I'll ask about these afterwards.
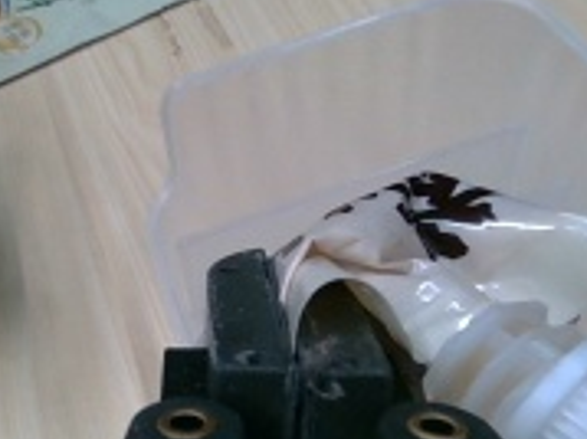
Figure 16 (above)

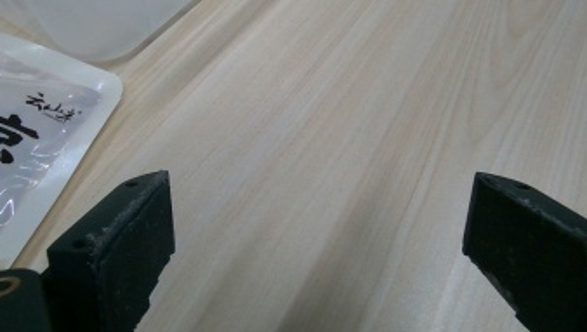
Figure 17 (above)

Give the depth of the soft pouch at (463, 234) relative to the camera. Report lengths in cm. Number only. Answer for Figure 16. 10.5
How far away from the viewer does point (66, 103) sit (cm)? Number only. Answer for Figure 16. 36.6
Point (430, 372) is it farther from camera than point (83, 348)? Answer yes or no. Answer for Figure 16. No
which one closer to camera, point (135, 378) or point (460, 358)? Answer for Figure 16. point (460, 358)
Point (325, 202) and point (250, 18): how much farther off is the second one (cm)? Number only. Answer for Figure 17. 4.4
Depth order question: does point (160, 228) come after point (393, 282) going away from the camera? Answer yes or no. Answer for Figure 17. No
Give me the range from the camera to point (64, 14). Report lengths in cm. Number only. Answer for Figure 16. 40.3
